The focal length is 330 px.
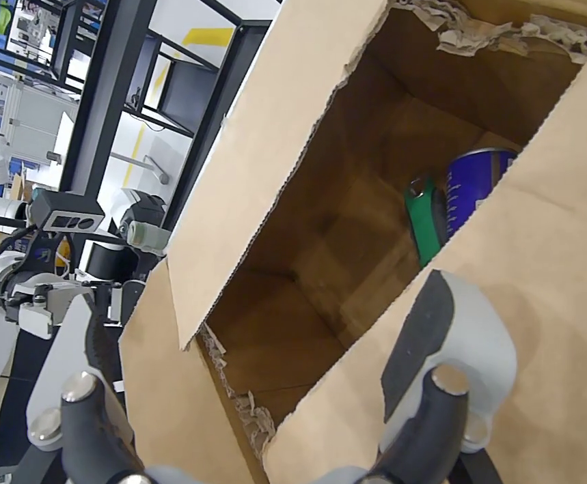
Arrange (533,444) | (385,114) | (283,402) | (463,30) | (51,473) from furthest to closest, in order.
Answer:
1. (385,114)
2. (283,402)
3. (463,30)
4. (533,444)
5. (51,473)

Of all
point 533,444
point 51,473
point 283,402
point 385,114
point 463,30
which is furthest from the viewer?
point 385,114

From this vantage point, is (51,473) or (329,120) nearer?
(51,473)

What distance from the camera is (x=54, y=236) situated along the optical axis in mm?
333

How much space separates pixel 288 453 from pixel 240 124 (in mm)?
208

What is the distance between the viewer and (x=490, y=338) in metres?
0.079

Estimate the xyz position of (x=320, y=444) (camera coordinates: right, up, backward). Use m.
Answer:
(0.011, -0.091, -0.142)

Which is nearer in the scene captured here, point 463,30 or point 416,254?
point 463,30

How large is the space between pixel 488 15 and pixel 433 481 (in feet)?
0.527

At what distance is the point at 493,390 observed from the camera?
0.077 metres

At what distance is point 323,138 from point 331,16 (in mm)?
112

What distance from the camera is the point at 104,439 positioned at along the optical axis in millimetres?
63

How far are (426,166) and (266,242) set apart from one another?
16.2 cm

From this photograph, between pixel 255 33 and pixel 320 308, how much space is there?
913 millimetres

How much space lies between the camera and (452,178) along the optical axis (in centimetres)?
24.8

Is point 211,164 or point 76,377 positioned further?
point 211,164

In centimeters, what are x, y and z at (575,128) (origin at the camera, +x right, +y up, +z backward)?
(8.3, 3.3, -9.9)

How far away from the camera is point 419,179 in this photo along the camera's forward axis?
287 mm

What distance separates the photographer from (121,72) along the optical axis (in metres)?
0.576

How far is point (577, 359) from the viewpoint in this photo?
3.67 inches

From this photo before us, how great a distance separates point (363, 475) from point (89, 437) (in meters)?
0.056

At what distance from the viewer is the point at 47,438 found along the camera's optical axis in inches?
2.59

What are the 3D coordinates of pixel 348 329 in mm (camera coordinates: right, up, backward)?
(51, -89, -322)
